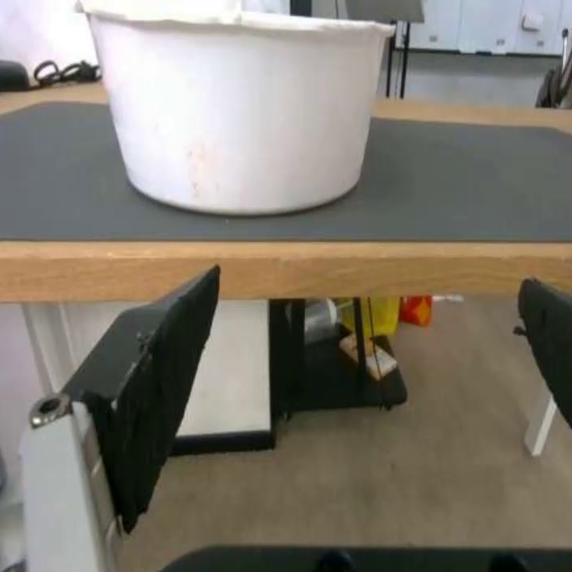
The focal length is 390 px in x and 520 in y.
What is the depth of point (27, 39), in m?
0.736
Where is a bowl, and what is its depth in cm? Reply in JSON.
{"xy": [237, 102], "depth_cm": 23.7}
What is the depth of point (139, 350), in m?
0.089
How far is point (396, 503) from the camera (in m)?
1.069
